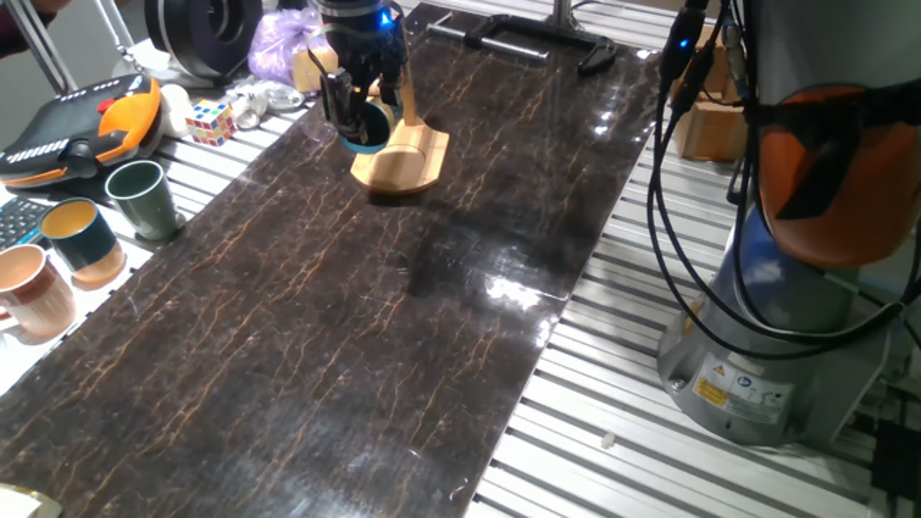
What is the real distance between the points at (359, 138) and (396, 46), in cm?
12.4
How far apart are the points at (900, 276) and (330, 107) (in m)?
0.573
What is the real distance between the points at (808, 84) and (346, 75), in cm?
47.1
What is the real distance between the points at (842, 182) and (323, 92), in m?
0.516
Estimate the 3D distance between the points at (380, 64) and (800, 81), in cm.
46.9
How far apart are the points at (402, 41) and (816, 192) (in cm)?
51.3
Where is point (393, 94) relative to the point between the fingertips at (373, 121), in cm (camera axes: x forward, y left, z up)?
1.1, -2.4, 3.7
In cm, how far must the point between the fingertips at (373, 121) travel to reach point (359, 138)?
4.9
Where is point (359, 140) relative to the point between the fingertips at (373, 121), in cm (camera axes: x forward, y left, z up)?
-3.7, 1.2, -3.0
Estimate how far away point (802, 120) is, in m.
0.468
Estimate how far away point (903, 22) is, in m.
0.423
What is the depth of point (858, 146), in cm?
45.3
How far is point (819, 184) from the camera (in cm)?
47.2
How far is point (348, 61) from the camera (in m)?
0.730
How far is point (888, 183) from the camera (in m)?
0.455
